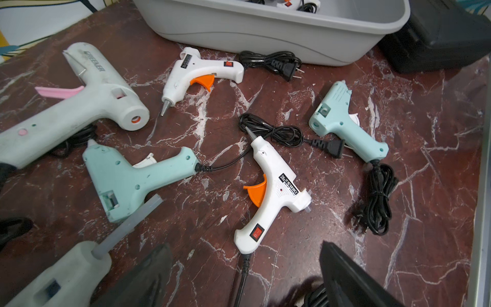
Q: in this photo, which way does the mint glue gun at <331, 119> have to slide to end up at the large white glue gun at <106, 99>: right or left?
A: Left
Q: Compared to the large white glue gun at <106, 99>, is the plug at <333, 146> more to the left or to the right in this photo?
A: Right
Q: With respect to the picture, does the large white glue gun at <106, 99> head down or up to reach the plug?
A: Down
